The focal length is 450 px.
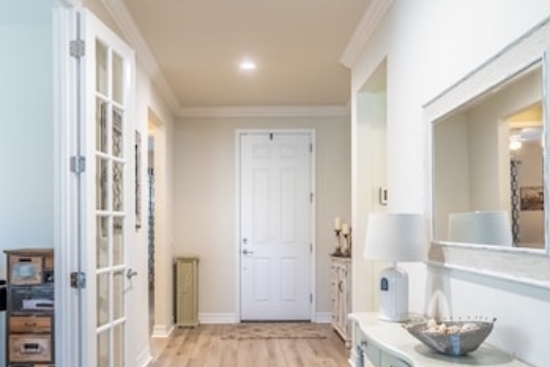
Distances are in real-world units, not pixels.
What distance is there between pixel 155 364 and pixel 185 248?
6.37ft

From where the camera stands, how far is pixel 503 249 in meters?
1.66

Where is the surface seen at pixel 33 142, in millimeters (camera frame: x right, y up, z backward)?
(-1786, 292, -3324)

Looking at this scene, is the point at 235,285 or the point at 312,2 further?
the point at 235,285

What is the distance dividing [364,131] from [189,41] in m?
1.64

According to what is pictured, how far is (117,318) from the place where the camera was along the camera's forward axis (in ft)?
9.05

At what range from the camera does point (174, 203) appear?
18.6 ft

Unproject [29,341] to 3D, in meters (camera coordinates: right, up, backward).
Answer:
(-1.60, -1.03, -2.78)

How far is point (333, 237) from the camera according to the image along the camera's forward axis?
18.9ft

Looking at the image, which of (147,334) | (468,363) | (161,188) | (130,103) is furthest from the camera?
(161,188)

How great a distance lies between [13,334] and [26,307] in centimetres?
19

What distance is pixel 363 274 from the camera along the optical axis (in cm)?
395

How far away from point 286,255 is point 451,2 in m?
3.97

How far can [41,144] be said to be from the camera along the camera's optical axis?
3330 millimetres

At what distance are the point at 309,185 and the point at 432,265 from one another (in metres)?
3.53

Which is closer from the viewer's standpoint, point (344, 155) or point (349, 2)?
point (349, 2)

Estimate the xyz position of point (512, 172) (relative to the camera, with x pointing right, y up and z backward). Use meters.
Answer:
(0.83, 0.03, -1.65)

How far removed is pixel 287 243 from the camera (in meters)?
5.71

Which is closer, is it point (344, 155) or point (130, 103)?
point (130, 103)

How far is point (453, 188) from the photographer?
211 cm

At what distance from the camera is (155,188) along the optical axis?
16.6 ft

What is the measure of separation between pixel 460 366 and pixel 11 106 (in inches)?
133

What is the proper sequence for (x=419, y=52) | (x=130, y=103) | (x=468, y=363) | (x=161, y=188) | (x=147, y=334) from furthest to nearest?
(x=161, y=188) → (x=147, y=334) → (x=130, y=103) → (x=419, y=52) → (x=468, y=363)
